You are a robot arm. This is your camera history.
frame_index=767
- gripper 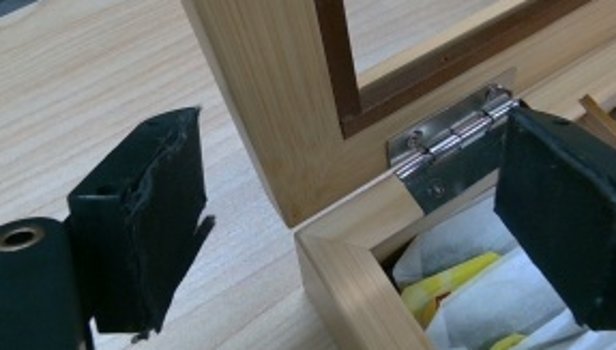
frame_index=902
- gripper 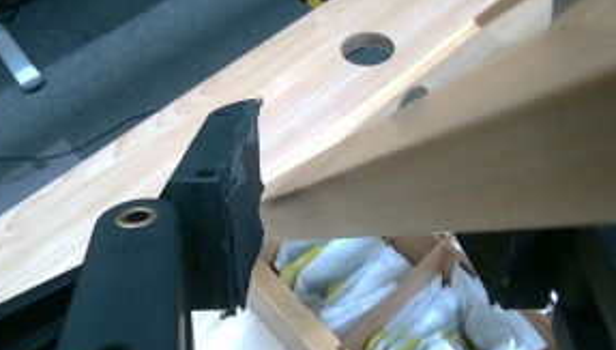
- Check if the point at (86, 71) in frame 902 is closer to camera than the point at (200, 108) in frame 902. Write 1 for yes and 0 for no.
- 0
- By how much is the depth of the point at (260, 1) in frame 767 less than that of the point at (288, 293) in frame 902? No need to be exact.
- 15 centimeters
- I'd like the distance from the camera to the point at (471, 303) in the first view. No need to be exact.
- 12 centimeters
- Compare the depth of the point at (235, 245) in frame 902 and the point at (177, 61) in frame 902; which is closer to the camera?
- the point at (235, 245) in frame 902
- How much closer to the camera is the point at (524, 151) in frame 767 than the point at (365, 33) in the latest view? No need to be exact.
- 36 centimeters
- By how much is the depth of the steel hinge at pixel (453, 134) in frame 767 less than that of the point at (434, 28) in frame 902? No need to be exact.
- 33 centimeters
